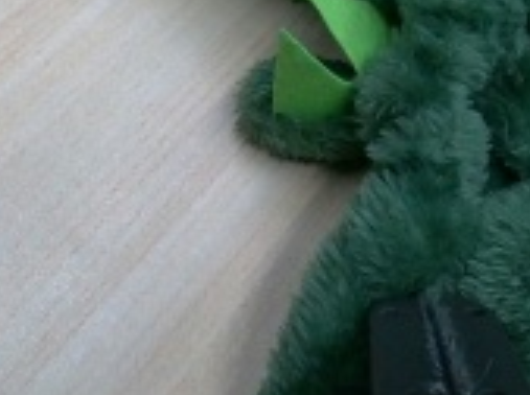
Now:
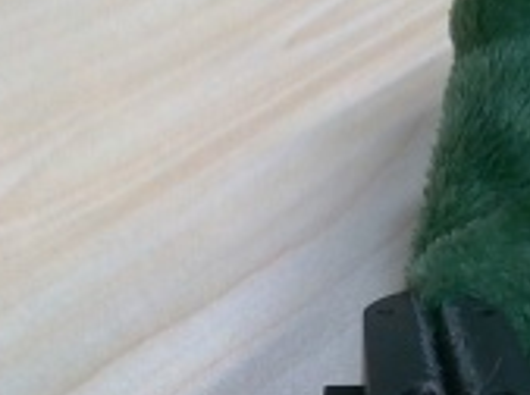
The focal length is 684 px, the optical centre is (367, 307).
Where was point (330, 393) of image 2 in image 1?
on the gripper
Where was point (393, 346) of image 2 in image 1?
on the gripper
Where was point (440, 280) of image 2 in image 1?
moved
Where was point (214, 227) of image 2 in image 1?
out of view
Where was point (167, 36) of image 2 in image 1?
out of view
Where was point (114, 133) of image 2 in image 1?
out of view
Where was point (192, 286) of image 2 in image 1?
out of view
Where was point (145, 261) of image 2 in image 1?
out of view
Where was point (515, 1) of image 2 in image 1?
out of view
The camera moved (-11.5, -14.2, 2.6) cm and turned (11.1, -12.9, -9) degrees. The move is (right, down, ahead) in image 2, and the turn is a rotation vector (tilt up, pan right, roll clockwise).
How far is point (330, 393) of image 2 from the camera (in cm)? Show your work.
Match in image 1: it moves with the camera, so can't triangulate
Depth ≈ 9.5 cm
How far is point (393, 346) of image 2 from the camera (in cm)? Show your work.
Match in image 1: it moves with the camera, so can't triangulate
Depth ≈ 9.4 cm
